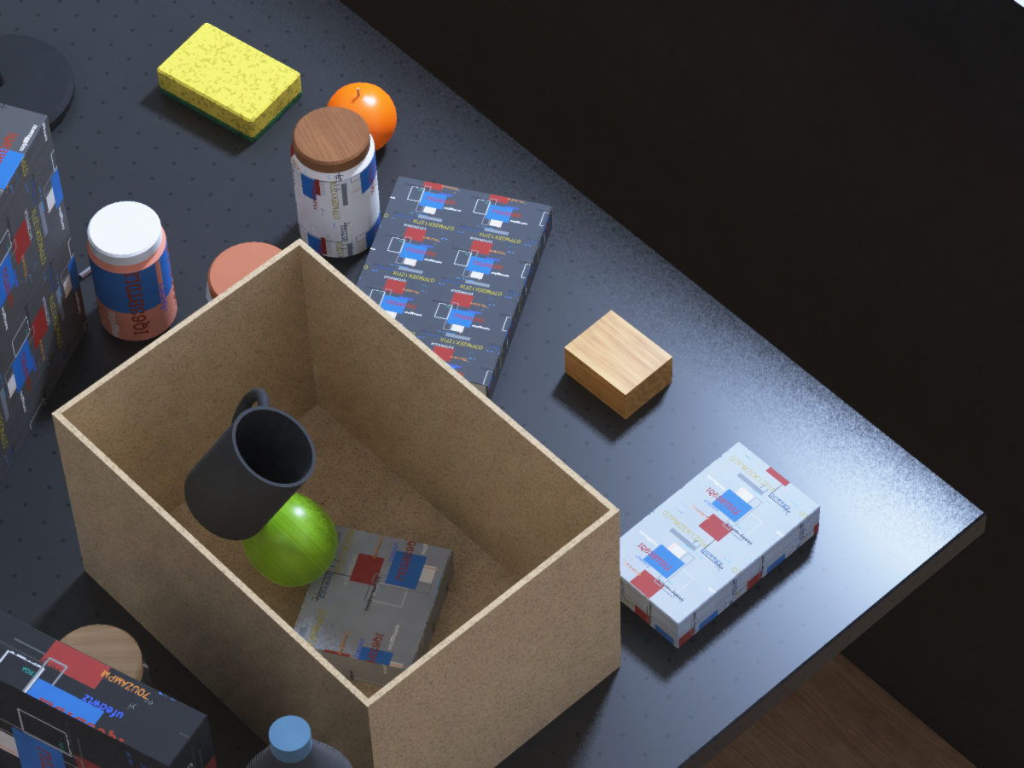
depth to the sponge at column 229, row 82 (metres):
3.37
the jar at column 130, row 271 distance to camera (metres):
3.15
camera-nearest of the mug at column 250, row 470 and the spot at pixel column 997, row 360:
mug at column 250, row 470
distance the mug at column 250, row 470 to the jar at column 130, row 271 (metres):
0.34
camera-to-box at column 375, row 604 distance (metres):
3.00
the spot at pixel column 516, row 218 vs the spot at pixel column 536, row 144 nearer:
spot at pixel column 516, row 218
farthest of the spot at pixel column 827, row 84 and the spot at pixel column 276, row 732:
spot at pixel column 827, row 84
the spot at pixel column 247, row 312 camera range (metres):
3.01
